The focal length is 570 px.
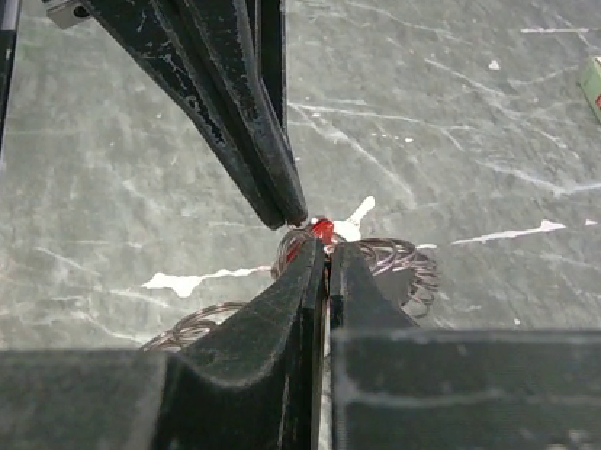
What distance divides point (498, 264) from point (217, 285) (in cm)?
21.0

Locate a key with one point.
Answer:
(321, 227)

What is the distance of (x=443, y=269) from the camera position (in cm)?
42.5

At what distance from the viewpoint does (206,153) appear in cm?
46.4

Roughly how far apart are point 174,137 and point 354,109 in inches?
6.06

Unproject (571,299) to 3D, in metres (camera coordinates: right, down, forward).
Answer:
(0.204, 0.057, 0.418)

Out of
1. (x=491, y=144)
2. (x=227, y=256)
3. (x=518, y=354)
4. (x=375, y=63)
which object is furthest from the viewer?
(x=375, y=63)

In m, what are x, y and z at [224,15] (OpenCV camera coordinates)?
(-0.017, -0.048, 0.129)

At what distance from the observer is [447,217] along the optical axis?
0.447 metres

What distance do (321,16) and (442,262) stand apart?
0.277 metres

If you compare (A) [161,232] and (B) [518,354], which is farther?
(A) [161,232]

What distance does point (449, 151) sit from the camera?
0.478 m

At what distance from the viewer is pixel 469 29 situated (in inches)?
21.83

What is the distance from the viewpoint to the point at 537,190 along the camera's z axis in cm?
46.3

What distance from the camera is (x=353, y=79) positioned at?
1.680ft

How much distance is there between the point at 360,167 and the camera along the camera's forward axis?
1.528ft

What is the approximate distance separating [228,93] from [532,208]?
14.95 inches
